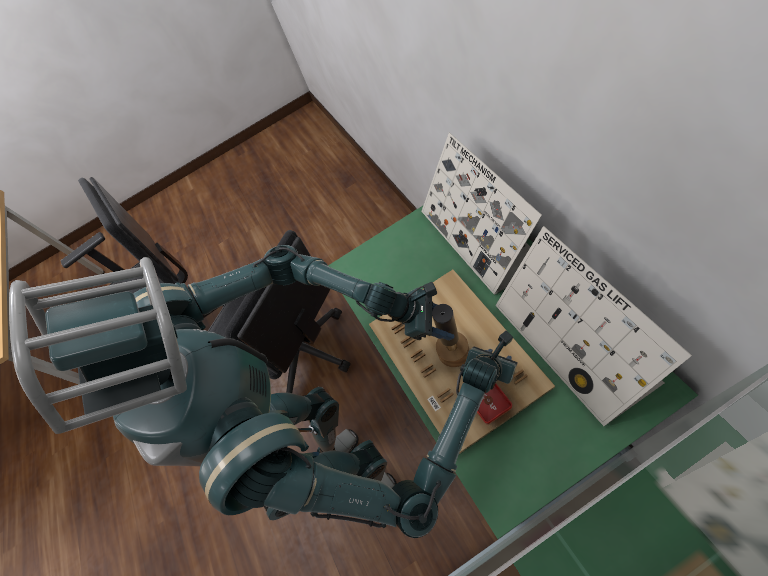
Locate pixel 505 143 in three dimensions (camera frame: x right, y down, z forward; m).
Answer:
(0.341, -0.405, 1.182)

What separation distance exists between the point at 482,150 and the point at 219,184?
2.346 m

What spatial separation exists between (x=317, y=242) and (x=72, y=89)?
1.709 m

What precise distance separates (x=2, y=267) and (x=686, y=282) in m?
2.677

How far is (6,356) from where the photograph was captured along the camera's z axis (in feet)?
5.624

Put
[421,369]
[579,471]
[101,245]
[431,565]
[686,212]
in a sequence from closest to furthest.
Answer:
[686,212] → [579,471] → [421,369] → [431,565] → [101,245]

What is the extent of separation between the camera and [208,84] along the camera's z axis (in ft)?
9.410

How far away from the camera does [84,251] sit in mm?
2031

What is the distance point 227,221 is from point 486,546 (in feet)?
7.904

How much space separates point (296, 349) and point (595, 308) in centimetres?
111.1

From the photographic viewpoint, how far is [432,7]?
111.6 cm

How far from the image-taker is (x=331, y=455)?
1.244 meters

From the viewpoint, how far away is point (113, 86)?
8.547 feet

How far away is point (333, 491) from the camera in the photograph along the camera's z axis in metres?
0.756

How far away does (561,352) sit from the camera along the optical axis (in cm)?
109.6

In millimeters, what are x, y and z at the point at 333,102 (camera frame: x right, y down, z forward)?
(-332, -1220, 2771)

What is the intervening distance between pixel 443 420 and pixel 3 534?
97.99 inches

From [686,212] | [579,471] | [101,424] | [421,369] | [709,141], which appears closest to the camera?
[709,141]

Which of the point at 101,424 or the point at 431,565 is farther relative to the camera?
the point at 101,424

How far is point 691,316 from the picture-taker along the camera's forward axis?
91.4cm

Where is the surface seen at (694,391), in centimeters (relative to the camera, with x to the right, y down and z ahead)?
(78.2, 26.1, 106.2)

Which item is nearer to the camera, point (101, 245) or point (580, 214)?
point (580, 214)

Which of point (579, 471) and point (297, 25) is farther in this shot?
point (297, 25)
